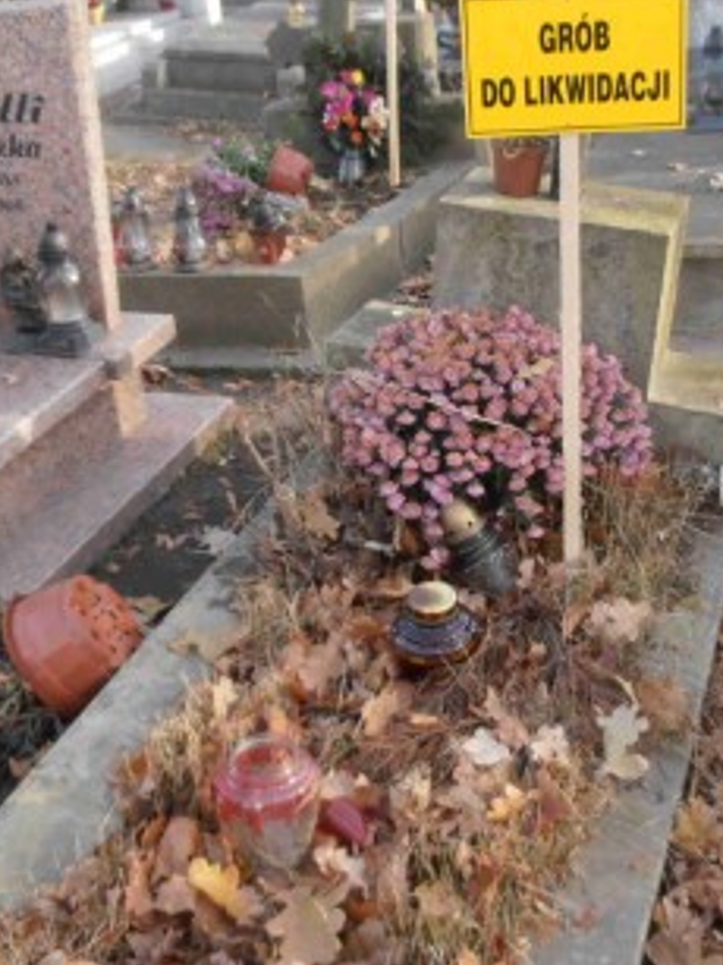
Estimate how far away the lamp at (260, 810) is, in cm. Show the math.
Edges: (268, 735), (268, 869)
True span ≈ 19.1 cm
Span in pixels = 869 - 735 = 134 px
Focal length ≈ 1390 px
Distance from the camera = focal length · true span / span in pixels = 1390 · 19.1 / 134 = 198.1 cm
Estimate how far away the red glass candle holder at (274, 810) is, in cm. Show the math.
Edges: (268, 734), (268, 869)
True span ≈ 19.1 cm
Span in pixels = 869 - 734 = 135 px
Distance from the camera = focal length · true span / span in pixels = 1390 · 19.1 / 135 = 196.7 cm
